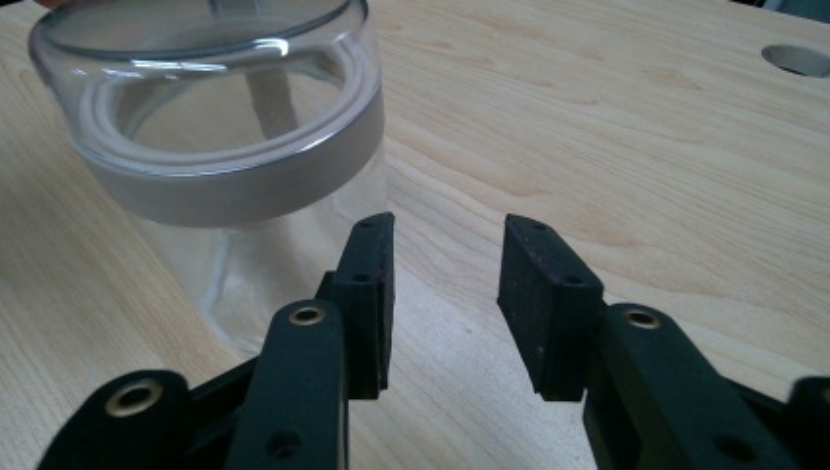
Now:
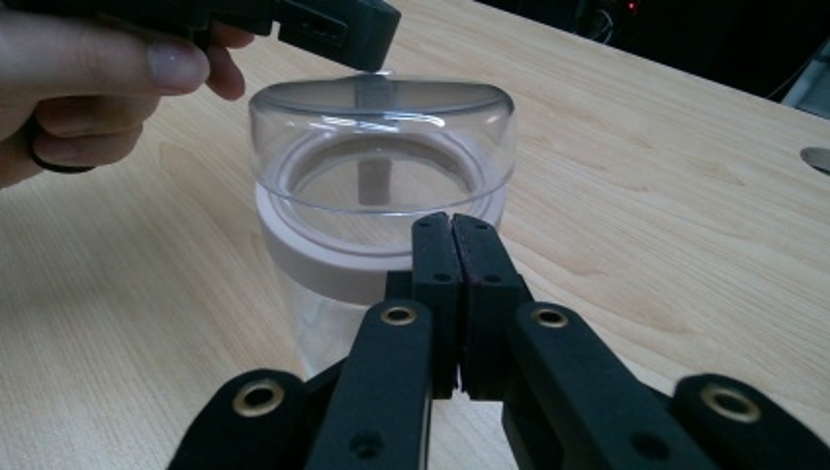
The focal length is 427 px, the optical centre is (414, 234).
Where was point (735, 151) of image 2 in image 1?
[692, 56]
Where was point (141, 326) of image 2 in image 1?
[25, 296]
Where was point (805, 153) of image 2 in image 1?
[767, 52]
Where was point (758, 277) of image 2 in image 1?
[713, 181]
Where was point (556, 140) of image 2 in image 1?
[500, 60]
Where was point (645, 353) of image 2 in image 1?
hidden
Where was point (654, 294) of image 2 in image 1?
[601, 209]
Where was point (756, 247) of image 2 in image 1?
[712, 151]
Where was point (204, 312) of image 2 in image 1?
[99, 274]
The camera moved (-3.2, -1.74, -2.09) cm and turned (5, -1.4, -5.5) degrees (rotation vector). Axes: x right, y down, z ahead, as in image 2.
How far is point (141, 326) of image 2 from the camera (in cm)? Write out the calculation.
In image 1: (25, 296)
Lens distortion: small
Without the rotation = (25, 296) rotated by (-5, 1.4, 5.5) degrees = (33, 296)
Disparity in x = 33 - 141 = -108 px
Pixels from centre = 33 - 414 = -381 px
Depth = (focal length * move right - pixels from centre * move ahead) / disparity = (427 * (-3.2) - (-381) * (-2.09)) / (-108) = (-1366.4 - 796.29) / (-108) = -2162.69 / (-108) = 20.0 cm
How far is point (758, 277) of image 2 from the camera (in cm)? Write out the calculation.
In image 1: (713, 181)
Lens distortion: small
Without the rotation = (713, 181) rotated by (-5, 1.4, 5.5) degrees = (730, 248)
Disparity in y = 248 - 277 = -29 px
Pixels from centre = 248 - 234 = 14 px
Depth = (focal length * move down - pixels from centre * move ahead) / disparity = (427 * (-1.74) - 14 * (-2.09)) / (-29) = (-742.98 - (-29.26)) / (-29) = -713.72 / (-29) = 24.6 cm
